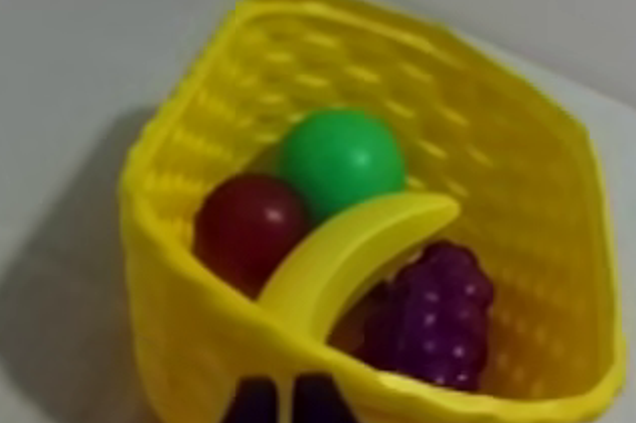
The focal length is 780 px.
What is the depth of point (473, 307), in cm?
31.2
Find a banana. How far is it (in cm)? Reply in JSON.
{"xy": [355, 252], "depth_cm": 30.8}
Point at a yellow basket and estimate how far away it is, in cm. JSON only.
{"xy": [518, 180], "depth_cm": 37.5}
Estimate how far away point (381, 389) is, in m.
0.212
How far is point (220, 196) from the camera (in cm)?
35.6
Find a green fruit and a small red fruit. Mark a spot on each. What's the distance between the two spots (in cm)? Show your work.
Green fruit: pixel (343, 158), depth ≈ 36.1 cm
Small red fruit: pixel (254, 228), depth ≈ 34.5 cm
Offset in the image plane ≈ 5.2 cm
Depth offset = 36.1 − 34.5 = 1.6 cm
Distance = √(offset in the image plane² + depth offset²) = √(5.2² + 1.6²) = 5.4 cm
